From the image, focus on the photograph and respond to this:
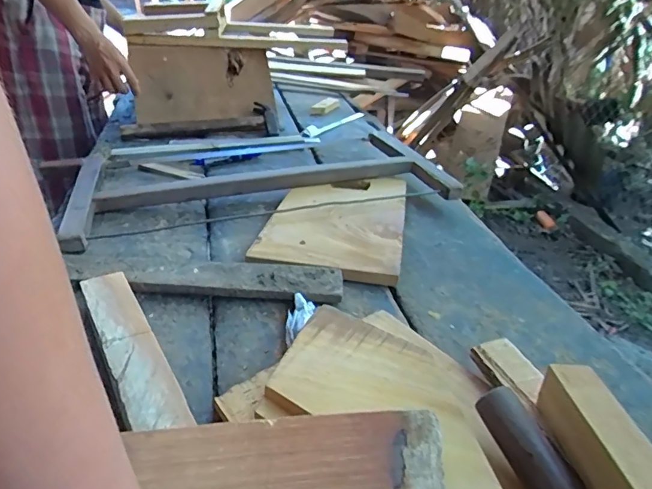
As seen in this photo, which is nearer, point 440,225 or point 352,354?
point 352,354

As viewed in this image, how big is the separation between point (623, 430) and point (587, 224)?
212.7 centimetres

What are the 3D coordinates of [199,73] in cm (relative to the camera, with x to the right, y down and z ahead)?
(-30.1, -40.4, 110.4)

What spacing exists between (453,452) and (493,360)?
0.122m

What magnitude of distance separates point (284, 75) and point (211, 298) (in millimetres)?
1188

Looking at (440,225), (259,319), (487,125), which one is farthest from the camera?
(487,125)

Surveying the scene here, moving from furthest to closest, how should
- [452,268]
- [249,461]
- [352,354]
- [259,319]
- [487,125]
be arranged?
[487,125] > [452,268] > [259,319] > [352,354] > [249,461]

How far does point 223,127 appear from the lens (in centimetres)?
103.9

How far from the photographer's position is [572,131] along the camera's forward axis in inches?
91.27

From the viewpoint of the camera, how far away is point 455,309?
1.875 ft

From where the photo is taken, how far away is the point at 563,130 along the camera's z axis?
7.786 feet

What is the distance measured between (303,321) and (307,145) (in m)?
0.592

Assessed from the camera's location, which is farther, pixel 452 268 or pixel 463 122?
pixel 463 122

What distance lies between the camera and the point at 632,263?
1.968m

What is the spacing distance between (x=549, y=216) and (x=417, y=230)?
1.809 m

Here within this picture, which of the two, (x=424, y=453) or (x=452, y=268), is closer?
(x=424, y=453)

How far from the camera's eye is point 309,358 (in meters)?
0.414

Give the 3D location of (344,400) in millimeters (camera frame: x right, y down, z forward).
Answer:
(14, 124, 379)

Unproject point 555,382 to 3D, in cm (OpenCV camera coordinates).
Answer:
(17.0, 10.3, 36.3)

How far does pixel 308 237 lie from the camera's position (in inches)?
25.60

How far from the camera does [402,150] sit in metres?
0.893

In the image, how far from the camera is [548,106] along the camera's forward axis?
239.0 centimetres

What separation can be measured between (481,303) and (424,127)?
5.849ft
